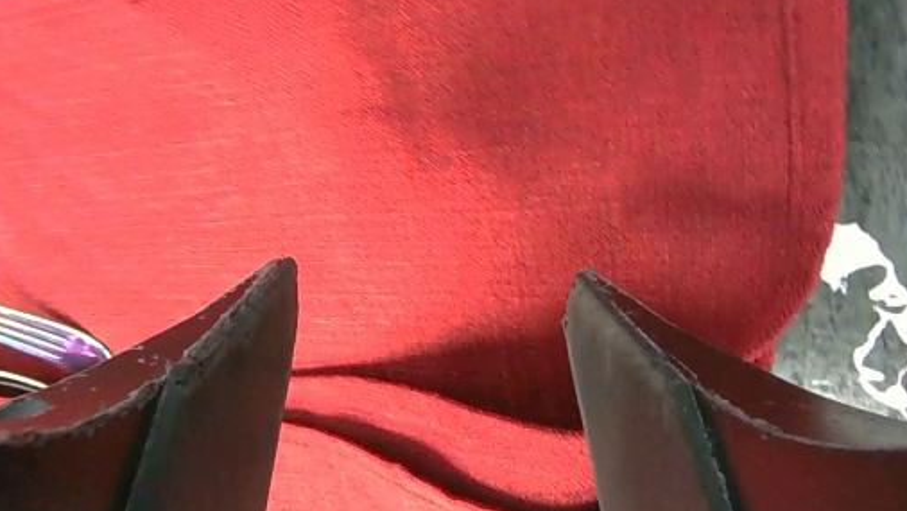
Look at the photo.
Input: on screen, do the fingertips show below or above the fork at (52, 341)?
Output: above
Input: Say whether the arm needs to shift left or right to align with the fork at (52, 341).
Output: left
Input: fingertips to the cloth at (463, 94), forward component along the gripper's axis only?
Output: 4.2 centimeters
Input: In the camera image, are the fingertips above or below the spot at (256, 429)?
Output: above
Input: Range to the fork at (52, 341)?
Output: 25.9 centimeters
